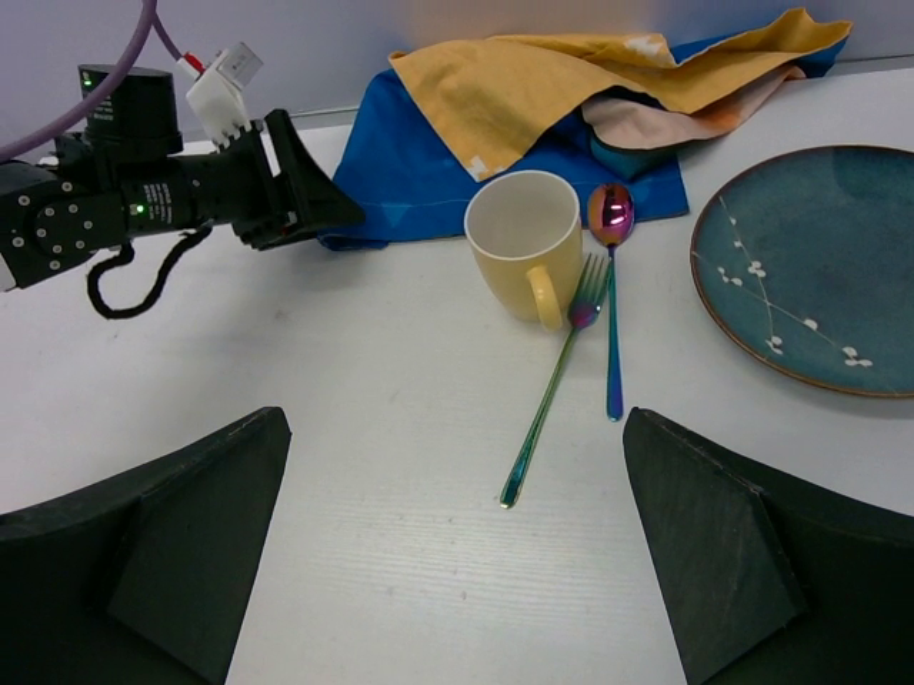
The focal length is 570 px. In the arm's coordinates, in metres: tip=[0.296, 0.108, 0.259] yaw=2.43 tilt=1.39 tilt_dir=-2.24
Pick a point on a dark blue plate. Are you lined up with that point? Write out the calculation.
Dark blue plate: pixel (821, 263)
Spot straight below the gripper: (556, 565)
Error right in the image ≈ 0.213 m
Error up in the image ≈ 0.198 m
Image right, in the arm's axes = (cos(yaw), sin(yaw)) = (cos(2.43), sin(2.43)) = (-0.757, 0.653)
Image up, in the arm's axes = (-sin(yaw), cos(yaw)) = (-0.653, -0.757)
Move = error right × image right + error up × image up = 0.213 × (-0.757, 0.653) + 0.198 × (-0.653, -0.757) = (-0.291, -0.011) m
Target = tip + move = (0.296, 0.108) + (-0.291, -0.011) = (0.005, 0.097) m
Length of the move = √((-0.291)² + (-0.011)²) = 0.291 m
Lined up (within 0.02 m)? 0.291 ≥ 0.02, so no
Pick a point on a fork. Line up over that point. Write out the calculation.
Fork: pixel (550, 393)
Spot straight below the gripper: (556, 565)
Error right in the image ≈ 0.006 m
Error up in the image ≈ 0.121 m
Image right, in the arm's axes = (cos(yaw), sin(yaw)) = (cos(2.43), sin(2.43)) = (-0.757, 0.653)
Image up, in the arm's axes = (-sin(yaw), cos(yaw)) = (-0.653, -0.757)
Move = error right × image right + error up × image up = 0.006 × (-0.757, 0.653) + 0.121 × (-0.653, -0.757) = (-0.084, -0.088) m
Target = tip + move = (0.296, 0.108) + (-0.084, -0.088) = (0.212, 0.020) m
Length of the move = √((-0.084)² + (-0.088)²) = 0.122 m
Lined up already (within 0.02 m)? 0.122 ≥ 0.02, so no
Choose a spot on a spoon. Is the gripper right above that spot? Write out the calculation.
Spoon: pixel (613, 316)
Spot straight below the gripper: (556, 565)
Error right in the image ≈ 0.061 m
Error up in the image ≈ 0.182 m
Image right, in the arm's axes = (cos(yaw), sin(yaw)) = (cos(2.43), sin(2.43)) = (-0.757, 0.653)
Image up, in the arm's axes = (-sin(yaw), cos(yaw)) = (-0.653, -0.757)
Move = error right × image right + error up × image up = 0.061 × (-0.757, 0.653) + 0.182 × (-0.653, -0.757) = (-0.165, -0.098) m
Target = tip + move = (0.296, 0.108) + (-0.165, -0.098) = (0.131, 0.010) m
Length of the move = √((-0.165)² + (-0.098)²) = 0.192 m
Lined up (within 0.02 m)? 0.192 ≥ 0.02, so no
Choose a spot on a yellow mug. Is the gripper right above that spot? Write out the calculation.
Yellow mug: pixel (524, 243)
Spot straight below the gripper: (556, 565)
Error right in the image ≈ 0.001 m
Error up in the image ≈ 0.230 m
Image right, in the arm's axes = (cos(yaw), sin(yaw)) = (cos(2.43), sin(2.43)) = (-0.757, 0.653)
Image up, in the arm's axes = (-sin(yaw), cos(yaw)) = (-0.653, -0.757)
Move = error right × image right + error up × image up = 0.001 × (-0.757, 0.653) + 0.230 × (-0.653, -0.757) = (-0.151, -0.173) m
Target = tip + move = (0.296, 0.108) + (-0.151, -0.173) = (0.145, -0.065) m
Length of the move = √((-0.151)² + (-0.173)²) = 0.230 m
Lined up (within 0.02 m)? 0.230 ≥ 0.02, so no
